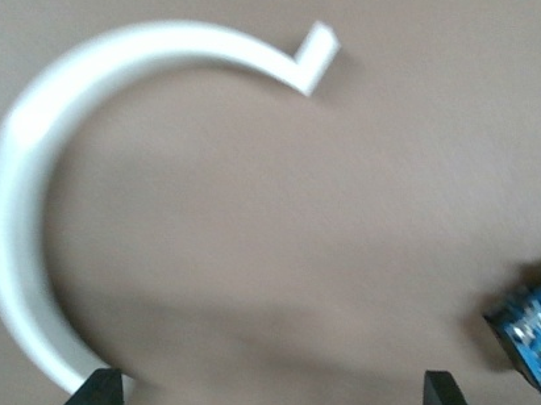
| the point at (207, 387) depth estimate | 22.9 cm. |
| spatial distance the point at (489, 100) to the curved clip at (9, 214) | 20.7 cm. |
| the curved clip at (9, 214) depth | 20.9 cm. |
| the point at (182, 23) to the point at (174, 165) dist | 6.1 cm. |
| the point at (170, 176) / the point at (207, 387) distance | 9.5 cm. |
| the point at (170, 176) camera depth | 22.5 cm. |
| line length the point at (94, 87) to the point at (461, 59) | 15.7 cm. |
